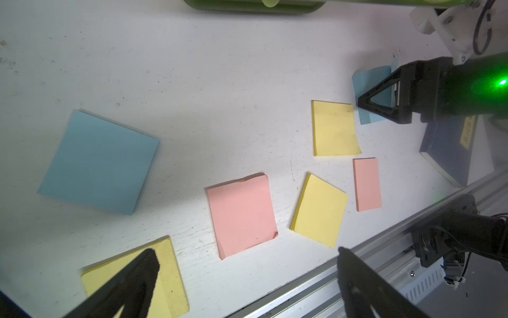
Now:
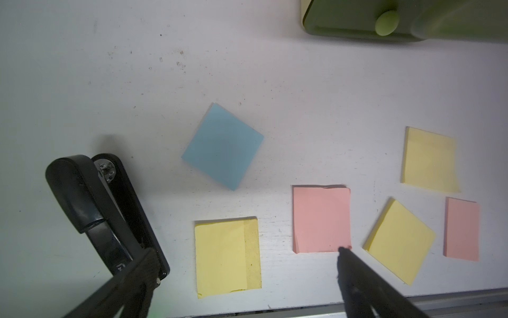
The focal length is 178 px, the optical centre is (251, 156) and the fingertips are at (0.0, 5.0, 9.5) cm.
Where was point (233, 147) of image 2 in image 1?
[119, 161]
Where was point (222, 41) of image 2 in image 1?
[72, 23]
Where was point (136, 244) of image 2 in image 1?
out of view
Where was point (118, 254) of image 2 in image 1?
out of view
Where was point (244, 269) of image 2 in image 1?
[163, 300]
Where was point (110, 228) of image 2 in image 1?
out of view
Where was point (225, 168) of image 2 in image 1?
[113, 190]
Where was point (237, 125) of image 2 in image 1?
[119, 132]
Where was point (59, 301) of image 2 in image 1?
out of view
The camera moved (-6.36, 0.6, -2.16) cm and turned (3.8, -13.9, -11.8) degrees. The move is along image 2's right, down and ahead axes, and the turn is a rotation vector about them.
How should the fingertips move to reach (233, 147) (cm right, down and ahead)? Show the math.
Same point in image 1: (119, 161)
Lens distortion: small
With the camera's turn undone = (119, 161) rotated by (-3.8, 13.9, 11.8) degrees = (177, 152)
Disparity in x = 177 − 233 = -56 px
Pixels from centre = 177 − 251 = -74 px
Depth = (focal length × move right − pixels from centre × move ahead) / disparity = (178 × (-6.36) − (-74) × (-2.16)) / (-56) = (-1132.08 − 159.84) / (-56) = -1291.92 / (-56) = 23.1 cm
Right of the camera = (x − centre x) × depth / focal length = (233 − 251) × 23.1 / 178 = -2.3 cm
Down from the camera = (y − centre y) × depth / focal length = (147 − 156) × 23.1 / 178 = -1.2 cm
Offset = (right, down, depth) − fingertips = (-2.3, -1.2, 23.1) − (0.0, 5.0, 9.5) = (-2.3, -6.2, 13.6) cm
Would the fingertips close on that exact spot? no
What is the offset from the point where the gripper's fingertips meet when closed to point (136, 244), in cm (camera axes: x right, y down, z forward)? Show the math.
Same point in image 1: out of view, so can't triangulate
Depth by eye ≈ 18.4 cm
Right of the camera ≈ -11.8 cm
Down from the camera ≈ 8.4 cm
Offset = (right, down, depth) − fingertips = (-11.8, 8.4, 18.4) − (0.0, 5.0, 9.5) = (-11.8, 3.4, 8.9) cm
Would the fingertips close on that exact spot? no
